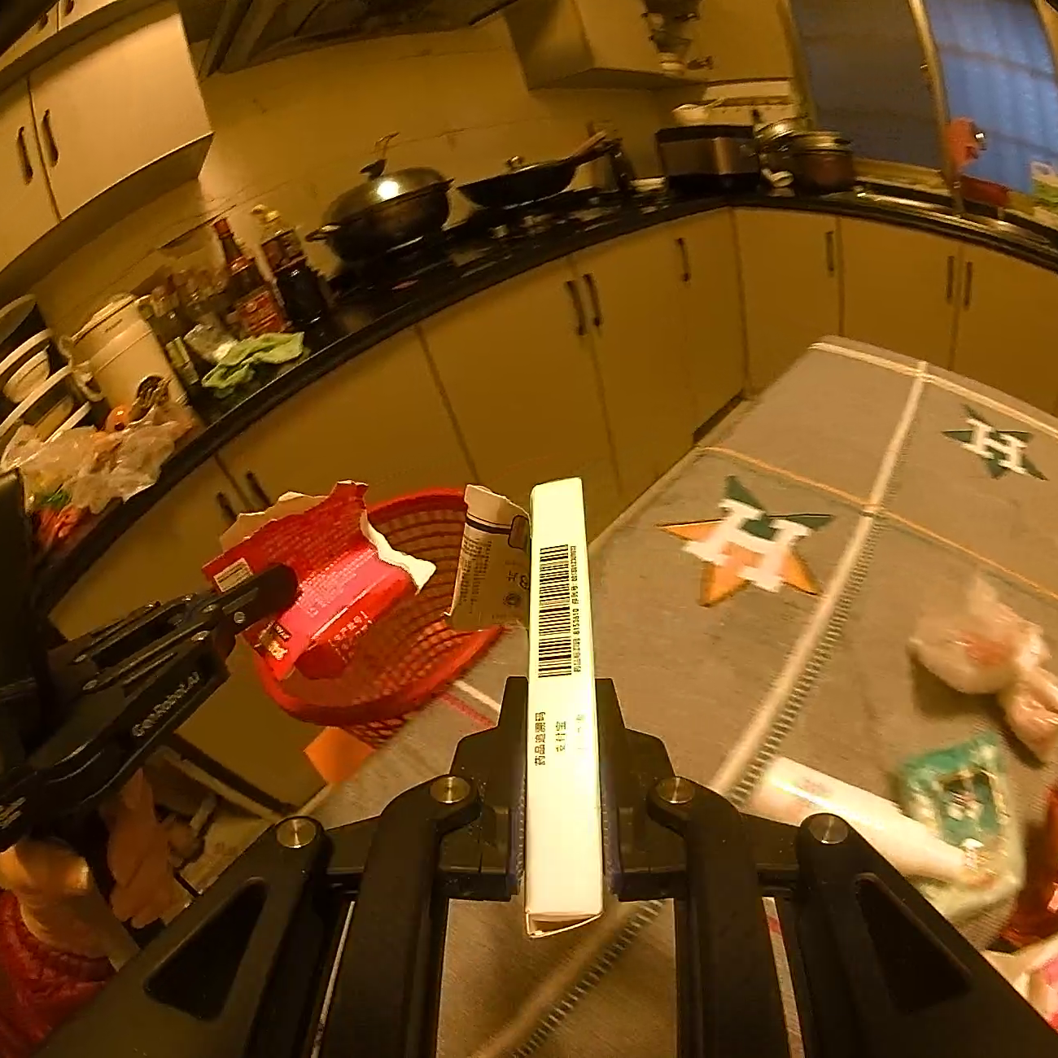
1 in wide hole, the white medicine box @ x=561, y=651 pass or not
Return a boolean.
True
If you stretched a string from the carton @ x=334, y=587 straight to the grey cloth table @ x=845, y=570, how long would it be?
10.7 in.
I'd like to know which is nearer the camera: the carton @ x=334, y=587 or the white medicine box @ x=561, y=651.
The white medicine box.
